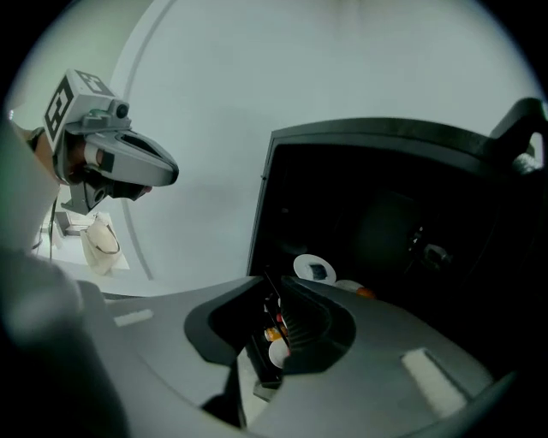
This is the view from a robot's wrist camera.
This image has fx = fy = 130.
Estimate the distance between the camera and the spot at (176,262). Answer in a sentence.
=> The estimated depth of the spot at (176,262) from the camera is 59.9cm.
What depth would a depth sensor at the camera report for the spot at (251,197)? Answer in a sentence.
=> The spot at (251,197) lies at roughly 61.3cm from the camera.
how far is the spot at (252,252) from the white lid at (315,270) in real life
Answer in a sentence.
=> The direct distance between the white lid at (315,270) and the spot at (252,252) works out to 21.4cm.
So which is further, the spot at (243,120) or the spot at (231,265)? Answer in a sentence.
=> Of the two, the spot at (243,120) and the spot at (231,265), the farther is the spot at (231,265).
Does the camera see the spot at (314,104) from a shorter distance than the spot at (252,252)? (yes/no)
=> no
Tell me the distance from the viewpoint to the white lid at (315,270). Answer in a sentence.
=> The white lid at (315,270) sits 39.5cm from the camera.
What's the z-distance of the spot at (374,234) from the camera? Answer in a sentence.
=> The depth at the spot at (374,234) is 36.8cm.
